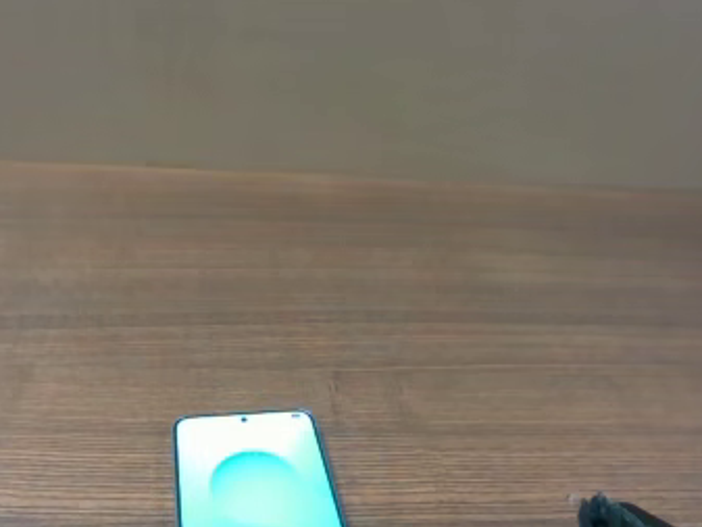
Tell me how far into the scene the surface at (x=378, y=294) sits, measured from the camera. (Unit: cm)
45.9 centimeters.
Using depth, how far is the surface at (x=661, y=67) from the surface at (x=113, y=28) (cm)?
46.8 centimeters.
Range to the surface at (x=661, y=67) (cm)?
62.5 centimeters.
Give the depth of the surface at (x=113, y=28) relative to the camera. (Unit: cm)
51.9 centimeters.
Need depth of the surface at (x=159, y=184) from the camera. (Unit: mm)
561 millimeters.
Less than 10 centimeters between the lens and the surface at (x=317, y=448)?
Nope.
